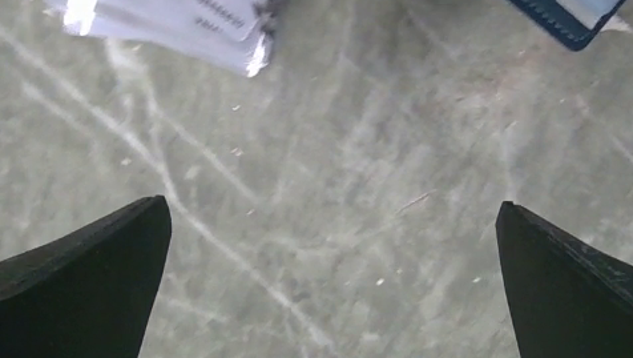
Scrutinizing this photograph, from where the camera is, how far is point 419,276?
0.267 metres

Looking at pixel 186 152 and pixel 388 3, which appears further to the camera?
pixel 186 152

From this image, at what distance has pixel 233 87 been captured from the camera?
23.2 centimetres

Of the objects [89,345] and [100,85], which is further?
[100,85]

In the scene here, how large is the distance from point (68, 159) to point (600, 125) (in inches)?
8.86

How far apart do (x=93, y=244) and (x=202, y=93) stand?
13.2 centimetres

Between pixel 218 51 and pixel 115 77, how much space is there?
0.049m

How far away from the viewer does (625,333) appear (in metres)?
0.079

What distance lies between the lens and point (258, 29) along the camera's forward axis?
21.0 cm

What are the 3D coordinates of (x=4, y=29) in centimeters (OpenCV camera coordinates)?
(-12.3, -5.9, 23.1)

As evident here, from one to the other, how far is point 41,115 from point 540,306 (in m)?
0.216

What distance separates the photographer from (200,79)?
0.232 meters

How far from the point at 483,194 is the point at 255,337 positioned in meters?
0.136

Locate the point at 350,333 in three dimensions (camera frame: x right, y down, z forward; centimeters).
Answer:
(1.7, 7.6, 28.8)

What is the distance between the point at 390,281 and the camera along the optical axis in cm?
27.0

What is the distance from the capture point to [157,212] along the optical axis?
14.7 centimetres

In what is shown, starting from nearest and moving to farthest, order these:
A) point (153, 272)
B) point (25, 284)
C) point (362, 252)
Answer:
point (25, 284) → point (153, 272) → point (362, 252)

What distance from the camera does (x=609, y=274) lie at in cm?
9.3

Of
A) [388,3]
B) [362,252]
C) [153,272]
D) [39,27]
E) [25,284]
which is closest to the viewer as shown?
[25,284]

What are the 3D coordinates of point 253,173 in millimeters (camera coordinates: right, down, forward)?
(-27, -3, 250)

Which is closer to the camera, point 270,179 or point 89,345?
point 89,345

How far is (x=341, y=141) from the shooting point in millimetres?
238

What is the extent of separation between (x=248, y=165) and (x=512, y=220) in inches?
5.42
